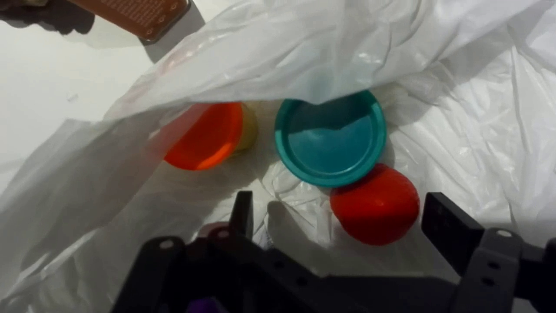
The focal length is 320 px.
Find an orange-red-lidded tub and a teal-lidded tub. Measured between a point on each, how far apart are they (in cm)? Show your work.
Orange-red-lidded tub: at (208, 139), depth: about 15.9 cm
Teal-lidded tub: at (330, 143), depth: about 15.0 cm
Difference across the image: about 5.9 cm
Depth difference = 15.9 - 15.0 = 0.9 cm
Total distance = sqrt(difference across the image^2 + depth difference^2) = sqrt(5.9^2 + 0.9^2) = 6.0 cm
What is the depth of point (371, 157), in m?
0.143
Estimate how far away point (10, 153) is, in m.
0.260
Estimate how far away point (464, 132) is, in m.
0.176
